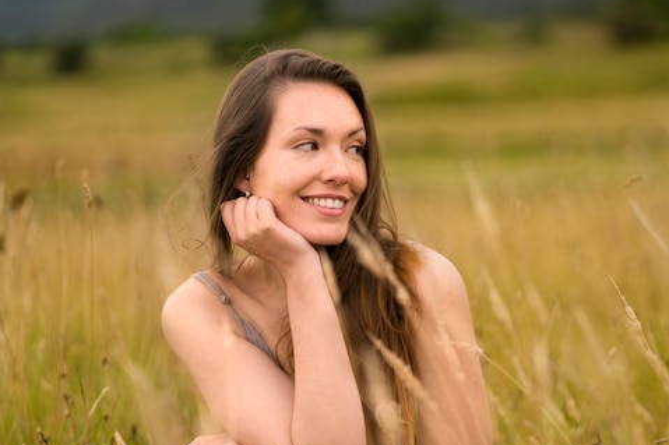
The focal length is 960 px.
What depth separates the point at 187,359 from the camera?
253 cm

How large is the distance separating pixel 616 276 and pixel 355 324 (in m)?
2.47

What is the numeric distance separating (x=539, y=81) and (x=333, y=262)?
5449 centimetres

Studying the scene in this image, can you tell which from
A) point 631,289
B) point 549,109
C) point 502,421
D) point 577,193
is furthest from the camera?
point 549,109

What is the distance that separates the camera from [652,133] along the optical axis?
23585 millimetres

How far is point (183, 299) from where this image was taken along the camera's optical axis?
2592 millimetres

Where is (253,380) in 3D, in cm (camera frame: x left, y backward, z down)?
(20, -234, 39)

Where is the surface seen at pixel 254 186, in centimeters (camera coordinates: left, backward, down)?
(22, -263, -10)

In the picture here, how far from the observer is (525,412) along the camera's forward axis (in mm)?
3240

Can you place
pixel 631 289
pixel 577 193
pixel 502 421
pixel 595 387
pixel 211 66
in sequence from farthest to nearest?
pixel 211 66, pixel 577 193, pixel 631 289, pixel 502 421, pixel 595 387

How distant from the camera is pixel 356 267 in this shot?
257cm

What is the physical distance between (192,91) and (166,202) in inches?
2126

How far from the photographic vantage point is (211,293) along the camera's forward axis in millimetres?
2619

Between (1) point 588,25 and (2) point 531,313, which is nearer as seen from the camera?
(2) point 531,313

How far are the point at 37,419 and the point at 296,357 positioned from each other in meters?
1.37

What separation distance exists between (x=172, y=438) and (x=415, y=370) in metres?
0.64

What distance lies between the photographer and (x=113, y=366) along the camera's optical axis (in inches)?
150

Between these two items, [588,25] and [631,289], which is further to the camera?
[588,25]

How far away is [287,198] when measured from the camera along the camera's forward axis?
2.48m

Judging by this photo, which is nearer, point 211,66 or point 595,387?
point 595,387

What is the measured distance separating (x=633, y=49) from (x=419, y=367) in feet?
200

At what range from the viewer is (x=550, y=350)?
3.86 m

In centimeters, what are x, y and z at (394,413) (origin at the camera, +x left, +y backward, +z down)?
(-11, -179, 36)
